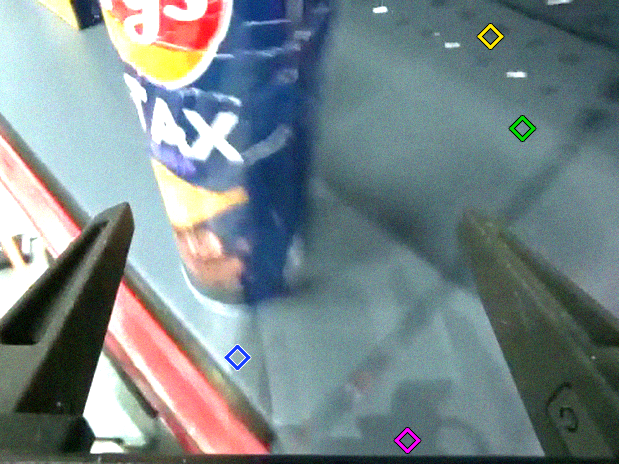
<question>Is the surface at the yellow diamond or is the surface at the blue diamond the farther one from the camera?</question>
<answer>The more distant is the surface at the yellow diamond.</answer>
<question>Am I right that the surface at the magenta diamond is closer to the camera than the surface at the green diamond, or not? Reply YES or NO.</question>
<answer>YES.</answer>
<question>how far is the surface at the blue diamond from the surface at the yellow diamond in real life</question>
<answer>That's roughly 330mm.</answer>
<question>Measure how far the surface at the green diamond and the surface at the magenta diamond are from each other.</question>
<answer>Estimated: 239mm.</answer>
